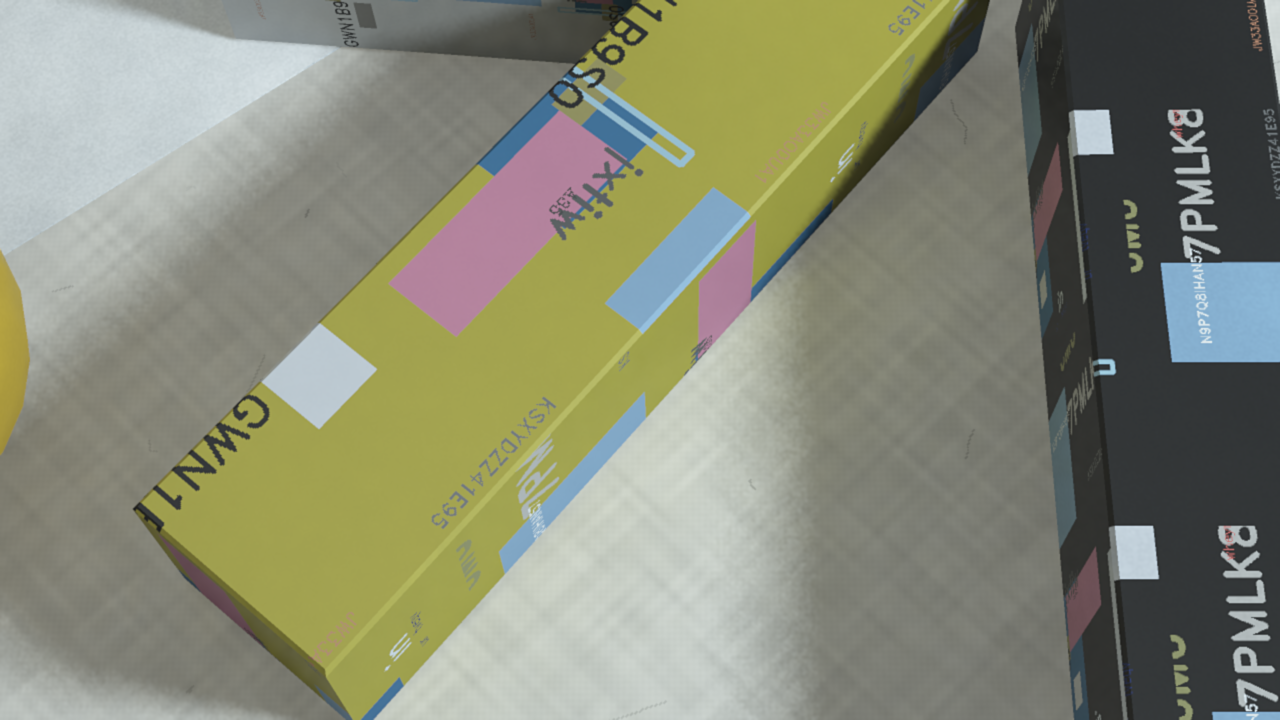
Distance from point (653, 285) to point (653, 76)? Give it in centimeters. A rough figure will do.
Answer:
4
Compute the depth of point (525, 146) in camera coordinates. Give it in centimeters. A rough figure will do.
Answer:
35
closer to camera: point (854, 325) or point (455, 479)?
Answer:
point (455, 479)
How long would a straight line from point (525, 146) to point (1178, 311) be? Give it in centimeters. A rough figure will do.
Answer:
12
